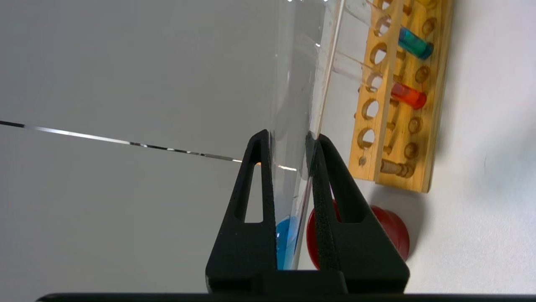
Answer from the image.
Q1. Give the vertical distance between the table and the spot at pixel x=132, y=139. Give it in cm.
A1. 30.0 cm

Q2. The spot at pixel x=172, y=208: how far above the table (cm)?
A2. 23.0 cm

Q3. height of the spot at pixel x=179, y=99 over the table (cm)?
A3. 24.8 cm

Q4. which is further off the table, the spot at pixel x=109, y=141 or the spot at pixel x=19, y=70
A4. the spot at pixel x=19, y=70

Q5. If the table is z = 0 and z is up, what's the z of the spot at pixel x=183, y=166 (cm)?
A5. 22.5 cm

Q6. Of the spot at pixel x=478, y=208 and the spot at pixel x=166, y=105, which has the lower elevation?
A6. the spot at pixel x=478, y=208

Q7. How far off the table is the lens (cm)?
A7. 29.1 cm

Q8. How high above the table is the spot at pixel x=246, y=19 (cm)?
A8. 17.0 cm

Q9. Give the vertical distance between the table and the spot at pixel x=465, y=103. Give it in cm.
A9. 0.0 cm

